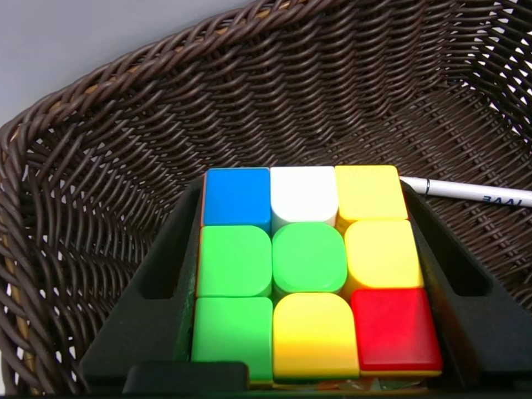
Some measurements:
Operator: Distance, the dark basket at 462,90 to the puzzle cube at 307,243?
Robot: Around 21.4 centimeters.
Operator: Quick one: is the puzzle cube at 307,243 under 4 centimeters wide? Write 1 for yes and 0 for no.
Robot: 1
